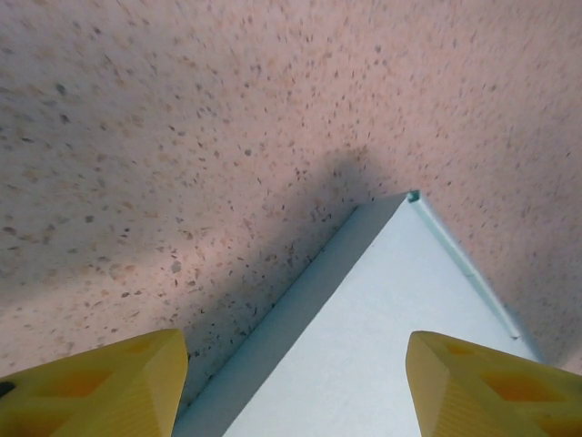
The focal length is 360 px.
Q: remaining gripper advance to the paper box at pixel <400, 309>?
A: 5.1 cm
Q: left or right for the paper box at pixel <400, 309>
A: right
